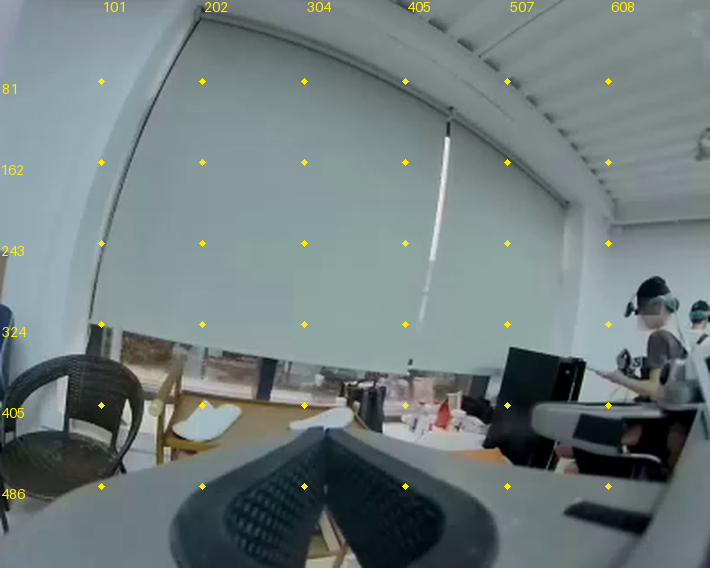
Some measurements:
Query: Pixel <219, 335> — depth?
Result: 3.8ft
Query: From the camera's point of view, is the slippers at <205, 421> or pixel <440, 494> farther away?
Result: The slippers at <205, 421>
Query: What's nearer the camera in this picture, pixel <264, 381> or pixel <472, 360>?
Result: Pixel <264, 381>
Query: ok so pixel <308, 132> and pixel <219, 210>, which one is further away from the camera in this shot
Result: Pixel <308, 132>
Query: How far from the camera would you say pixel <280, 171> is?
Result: 4.2ft
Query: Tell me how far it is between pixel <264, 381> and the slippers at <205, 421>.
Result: 2.2ft
